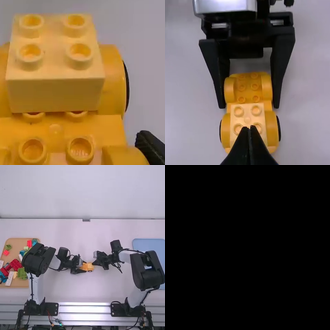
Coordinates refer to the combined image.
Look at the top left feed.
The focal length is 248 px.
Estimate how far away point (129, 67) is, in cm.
14.0
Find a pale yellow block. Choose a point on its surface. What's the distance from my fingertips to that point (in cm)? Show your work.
Where the fingertips would meet: at (59, 146), depth ≈ 9.5 cm
Pale yellow block: at (56, 93), depth ≈ 8.5 cm
Forward = object depth - fingertip depth = 8.5 - 9.5 = -1.0 cm
Right of the fingertips ≈ -0.1 cm
Down from the fingertips ≈ -2.2 cm
Distance = √(forward² + right² + down²) = √((-1.0)² + (-0.1)² + (-2.2)²) = 2.4 cm
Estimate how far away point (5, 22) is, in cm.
16.2
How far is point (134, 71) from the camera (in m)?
0.138
